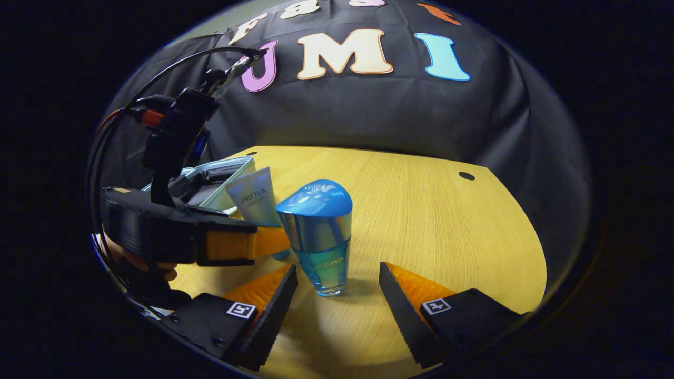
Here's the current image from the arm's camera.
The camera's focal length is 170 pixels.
Of the wooden table at pixel (421,211) and the suitcase at pixel (221,170), the one in front from the camera's view is the wooden table.
Looking at point (230,116) and the tube at pixel (255,197), the camera sits closer to the tube at pixel (255,197).
The camera sees point (457,108) at a depth of 42.9 centimetres.
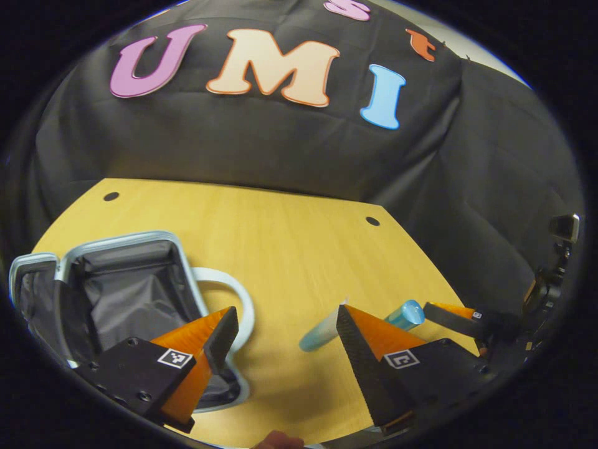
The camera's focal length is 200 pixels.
Of the suitcase at pixel (133,292) and point (357,113), the one in front from the camera's view is the suitcase at pixel (133,292).
Looking at point (372,145) and point (273,108), the camera sits closer to point (273,108).
The camera sees point (458,214) at a depth of 60.3 centimetres.
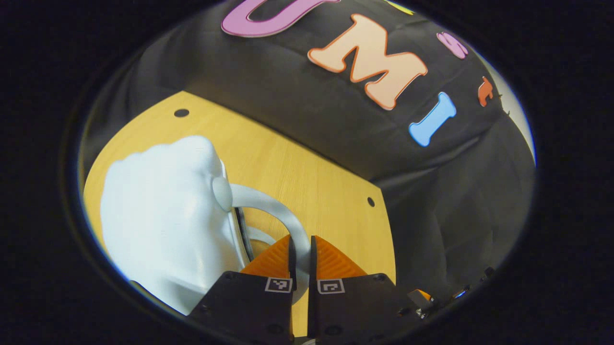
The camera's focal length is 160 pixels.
Of point (400,150) and point (317,257), the one in front from the camera's view is point (317,257).
Looking at point (425,136) and point (303,91), the camera sits closer to point (303,91).
The camera sees point (407,263) at a depth of 65.4 centimetres.
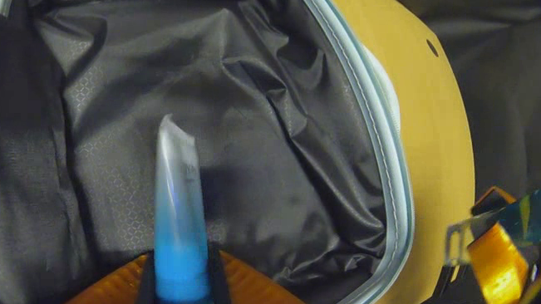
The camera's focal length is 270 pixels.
Of point (255,278) and point (316,41), the one in front from the camera's view is point (255,278).
Looking at point (150,210) and point (226,104), the camera sits closer to point (150,210).
The camera sees point (340,75) at a depth of 18.8 centimetres.
